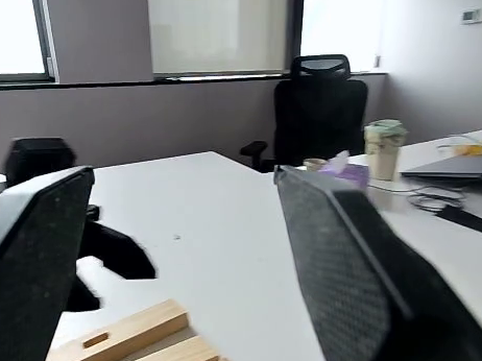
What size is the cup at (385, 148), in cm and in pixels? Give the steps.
Physical size ~ 14.9 cm
Opposite edges: (385, 120), (385, 179)
Apparent size = 179 - 120 = 59 px
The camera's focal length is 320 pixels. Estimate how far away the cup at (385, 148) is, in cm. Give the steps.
Distance from the camera = focal length * physical size / apparent size = 320 * 14.9 / 59 = 80.8 cm
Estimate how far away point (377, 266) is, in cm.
5.7
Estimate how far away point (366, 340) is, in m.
0.058
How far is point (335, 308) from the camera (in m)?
0.069
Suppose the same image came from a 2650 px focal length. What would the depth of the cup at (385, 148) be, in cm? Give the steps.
Distance from the camera = focal length * physical size / apparent size = 2650 * 14.9 / 59 = 669.2 cm
